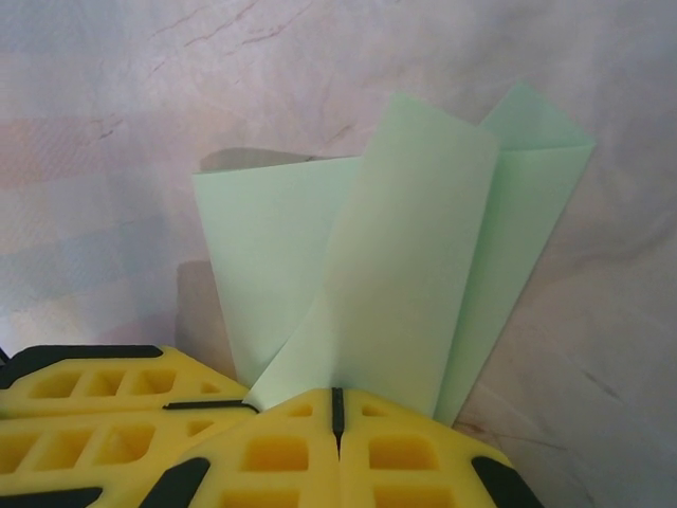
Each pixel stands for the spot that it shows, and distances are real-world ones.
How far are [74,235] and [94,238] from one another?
0.060ft

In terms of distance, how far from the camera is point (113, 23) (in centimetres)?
10.6

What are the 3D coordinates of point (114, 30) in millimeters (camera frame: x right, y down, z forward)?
(-56, -58, 106)

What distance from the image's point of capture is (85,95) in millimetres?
125

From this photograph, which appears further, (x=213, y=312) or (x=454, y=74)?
(x=213, y=312)

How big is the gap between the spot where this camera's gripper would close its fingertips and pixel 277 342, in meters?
0.021

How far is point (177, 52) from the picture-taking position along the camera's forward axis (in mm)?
94

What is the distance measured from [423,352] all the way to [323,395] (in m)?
0.025

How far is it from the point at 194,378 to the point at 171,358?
1.2cm

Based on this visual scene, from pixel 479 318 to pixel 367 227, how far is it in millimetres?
24

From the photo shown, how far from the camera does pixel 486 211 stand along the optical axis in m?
0.060

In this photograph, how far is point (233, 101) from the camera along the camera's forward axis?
87 millimetres

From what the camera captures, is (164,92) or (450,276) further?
(164,92)

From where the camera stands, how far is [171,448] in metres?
0.088

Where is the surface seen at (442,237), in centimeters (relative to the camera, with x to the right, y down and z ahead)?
(1.7, -0.3, 6.5)

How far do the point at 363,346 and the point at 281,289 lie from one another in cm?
2.3

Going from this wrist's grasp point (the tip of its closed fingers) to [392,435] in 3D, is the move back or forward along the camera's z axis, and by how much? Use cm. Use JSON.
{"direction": "back", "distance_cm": 2.2}

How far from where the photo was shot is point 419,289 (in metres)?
0.070

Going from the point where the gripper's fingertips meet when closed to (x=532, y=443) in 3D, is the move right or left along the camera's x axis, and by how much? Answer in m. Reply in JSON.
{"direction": "right", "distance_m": 0.032}

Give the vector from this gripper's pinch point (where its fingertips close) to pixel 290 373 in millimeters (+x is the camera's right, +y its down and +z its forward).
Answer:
(-11, -8, 1)

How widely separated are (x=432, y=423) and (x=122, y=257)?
11.7 cm

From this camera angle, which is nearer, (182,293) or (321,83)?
(321,83)

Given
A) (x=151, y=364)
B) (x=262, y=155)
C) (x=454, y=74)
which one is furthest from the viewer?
(x=151, y=364)

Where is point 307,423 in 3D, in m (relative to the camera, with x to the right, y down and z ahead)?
(-0.005, 0.030, 0.074)

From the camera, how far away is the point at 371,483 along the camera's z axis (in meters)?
0.057

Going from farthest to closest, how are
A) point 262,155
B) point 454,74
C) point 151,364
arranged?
point 151,364 → point 262,155 → point 454,74

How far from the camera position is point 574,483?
6.6 cm
